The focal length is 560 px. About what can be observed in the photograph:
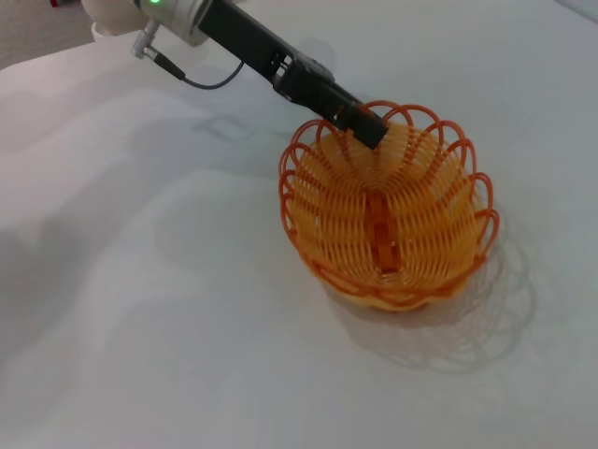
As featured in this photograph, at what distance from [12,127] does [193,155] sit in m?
0.209

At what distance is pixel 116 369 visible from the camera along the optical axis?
1.060 feet

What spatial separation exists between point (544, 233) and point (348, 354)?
145 millimetres

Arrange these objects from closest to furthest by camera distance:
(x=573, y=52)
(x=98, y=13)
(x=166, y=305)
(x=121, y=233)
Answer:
(x=166, y=305)
(x=121, y=233)
(x=573, y=52)
(x=98, y=13)

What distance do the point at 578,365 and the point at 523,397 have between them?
0.111 feet

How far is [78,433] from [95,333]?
2.53 inches

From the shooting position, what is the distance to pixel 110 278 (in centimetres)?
37.7

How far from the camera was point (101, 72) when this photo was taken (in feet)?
1.989

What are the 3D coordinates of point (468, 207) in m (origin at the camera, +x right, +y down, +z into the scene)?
(0.096, -0.011, 0.335)

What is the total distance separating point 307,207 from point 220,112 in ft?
0.632

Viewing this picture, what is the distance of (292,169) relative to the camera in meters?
0.380

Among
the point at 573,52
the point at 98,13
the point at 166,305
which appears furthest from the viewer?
the point at 98,13

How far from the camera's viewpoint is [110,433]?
0.294 m

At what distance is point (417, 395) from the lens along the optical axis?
284mm

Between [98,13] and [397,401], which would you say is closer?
[397,401]

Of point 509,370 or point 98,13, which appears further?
point 98,13

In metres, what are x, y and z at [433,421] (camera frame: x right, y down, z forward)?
(0.061, 0.094, 0.273)

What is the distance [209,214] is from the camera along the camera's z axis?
0.409m

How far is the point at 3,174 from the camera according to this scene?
0.490m

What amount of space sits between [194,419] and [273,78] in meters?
0.198

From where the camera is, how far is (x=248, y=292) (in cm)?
35.0

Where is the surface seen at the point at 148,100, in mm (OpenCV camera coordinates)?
(-151, -121, 548)

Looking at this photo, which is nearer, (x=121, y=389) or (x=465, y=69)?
(x=121, y=389)
